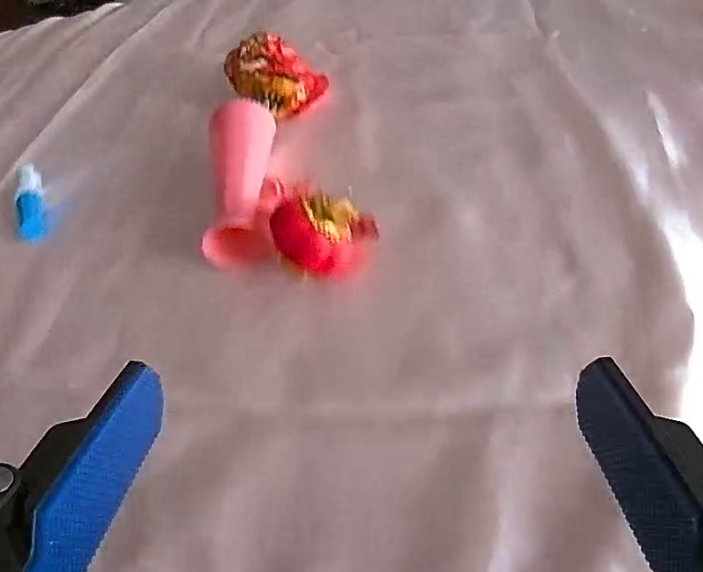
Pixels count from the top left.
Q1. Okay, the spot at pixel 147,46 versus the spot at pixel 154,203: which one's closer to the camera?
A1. The spot at pixel 154,203

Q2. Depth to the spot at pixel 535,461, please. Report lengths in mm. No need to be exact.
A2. ~164 millimetres

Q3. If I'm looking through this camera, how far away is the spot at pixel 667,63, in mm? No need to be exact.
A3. ~305 millimetres

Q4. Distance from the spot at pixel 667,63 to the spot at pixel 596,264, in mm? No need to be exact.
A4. ~203 millimetres

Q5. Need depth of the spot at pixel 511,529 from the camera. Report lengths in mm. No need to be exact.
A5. ~151 millimetres

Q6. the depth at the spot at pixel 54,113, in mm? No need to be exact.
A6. ~365 millimetres

